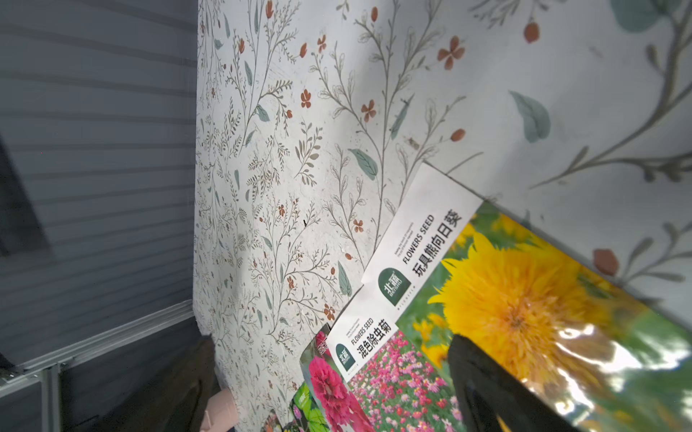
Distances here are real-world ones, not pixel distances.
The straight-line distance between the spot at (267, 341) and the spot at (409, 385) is 0.288 m.
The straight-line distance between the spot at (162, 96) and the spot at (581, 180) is 0.626 m.
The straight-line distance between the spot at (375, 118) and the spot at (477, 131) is 0.073 m.
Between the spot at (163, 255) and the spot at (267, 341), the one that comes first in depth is the spot at (267, 341).
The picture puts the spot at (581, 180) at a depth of 0.108 m.
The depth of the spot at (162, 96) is 0.485 m.
